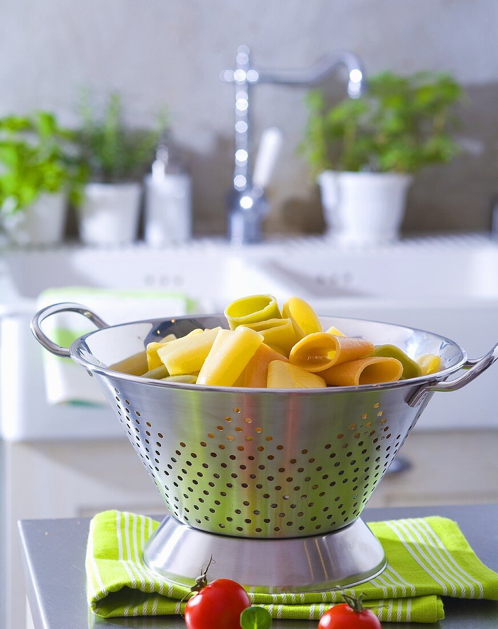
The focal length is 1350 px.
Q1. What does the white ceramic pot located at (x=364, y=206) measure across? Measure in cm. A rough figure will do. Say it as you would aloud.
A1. Twelve centimetres

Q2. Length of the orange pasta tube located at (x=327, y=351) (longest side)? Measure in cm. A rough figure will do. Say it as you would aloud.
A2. Five centimetres

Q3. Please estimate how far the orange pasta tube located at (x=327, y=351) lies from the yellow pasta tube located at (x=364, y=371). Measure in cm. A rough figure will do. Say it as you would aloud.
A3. Three centimetres

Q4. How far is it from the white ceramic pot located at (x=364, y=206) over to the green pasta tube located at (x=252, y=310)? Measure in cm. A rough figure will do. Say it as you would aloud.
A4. One hundred eight centimetres

